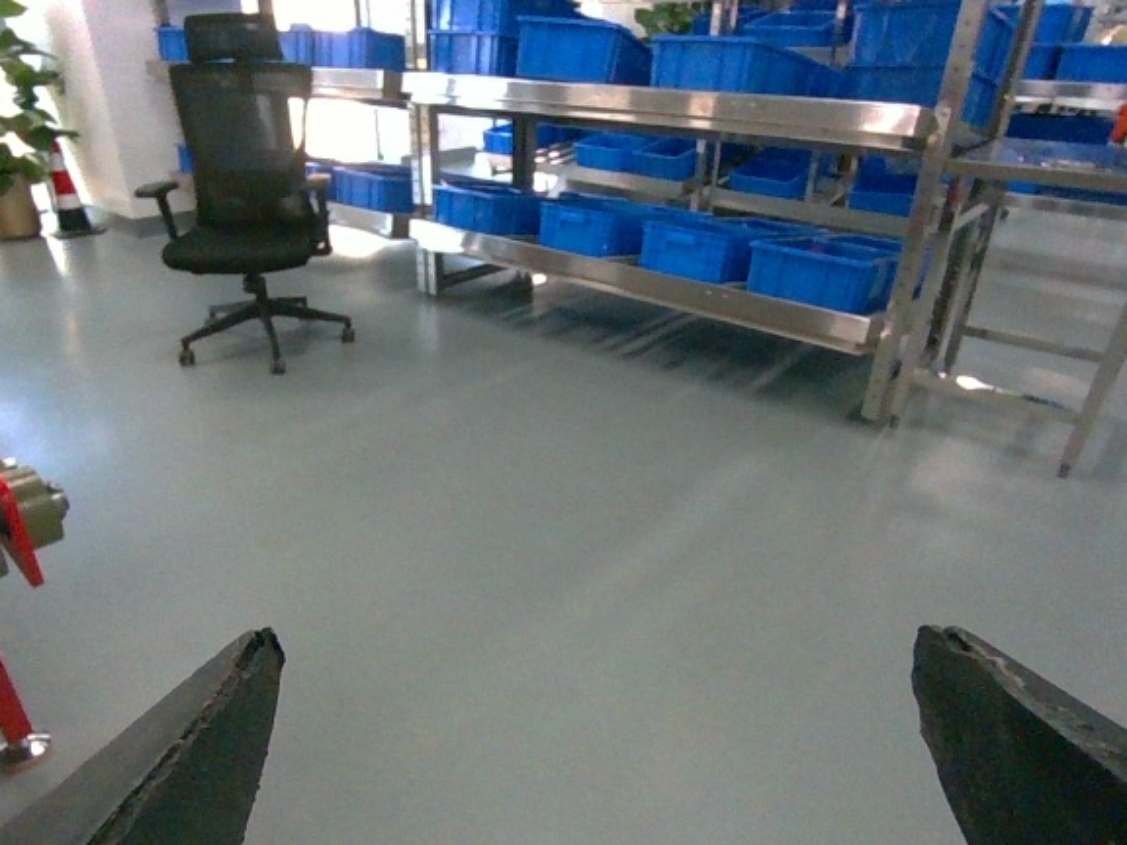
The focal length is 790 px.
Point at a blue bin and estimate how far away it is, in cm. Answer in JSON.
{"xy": [846, 272], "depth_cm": 222.3}
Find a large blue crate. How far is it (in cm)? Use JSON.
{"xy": [558, 49], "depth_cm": 249.7}
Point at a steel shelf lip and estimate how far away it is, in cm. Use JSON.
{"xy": [850, 333], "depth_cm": 225.0}
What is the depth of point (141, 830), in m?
0.068
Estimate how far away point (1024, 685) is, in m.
0.087
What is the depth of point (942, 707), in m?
0.095
